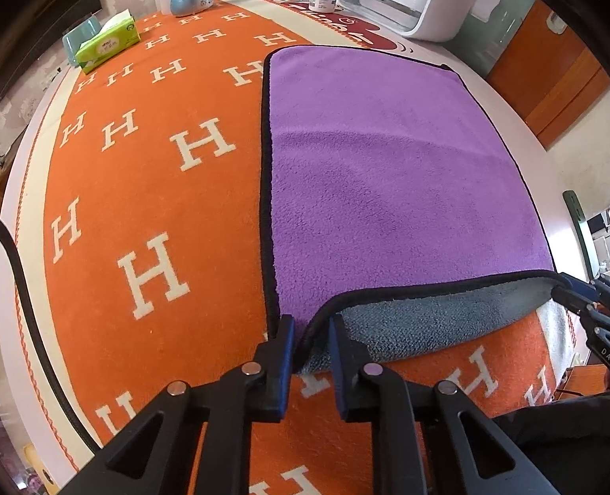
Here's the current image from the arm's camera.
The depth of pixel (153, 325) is one hundred twenty-five millimetres.
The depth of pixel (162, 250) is one hundred forty-one millimetres.
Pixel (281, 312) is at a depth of one hundred thirty-one millimetres.
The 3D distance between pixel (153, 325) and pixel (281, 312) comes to eighty-three millimetres.
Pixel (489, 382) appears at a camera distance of one hundred twenty-six millimetres.
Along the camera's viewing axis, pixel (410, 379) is one hundred twenty-seven millimetres out.
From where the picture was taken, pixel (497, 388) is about one hundred twenty-four millimetres away.
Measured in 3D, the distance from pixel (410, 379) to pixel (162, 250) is one hundred eighty millimetres.
